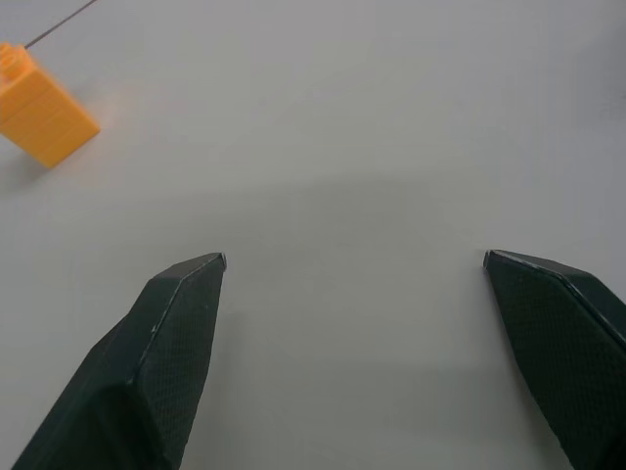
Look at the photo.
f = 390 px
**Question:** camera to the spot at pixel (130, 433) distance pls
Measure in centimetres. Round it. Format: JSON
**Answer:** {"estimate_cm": 6}

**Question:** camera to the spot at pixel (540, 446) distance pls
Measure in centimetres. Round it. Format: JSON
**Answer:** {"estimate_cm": 8}

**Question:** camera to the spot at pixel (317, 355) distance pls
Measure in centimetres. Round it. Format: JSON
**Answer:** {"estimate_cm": 10}

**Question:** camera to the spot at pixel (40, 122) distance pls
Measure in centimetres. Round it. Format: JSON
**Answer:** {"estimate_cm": 16}

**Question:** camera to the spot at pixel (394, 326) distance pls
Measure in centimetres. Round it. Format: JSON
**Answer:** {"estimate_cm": 10}

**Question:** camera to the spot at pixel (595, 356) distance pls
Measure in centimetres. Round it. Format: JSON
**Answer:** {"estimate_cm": 6}

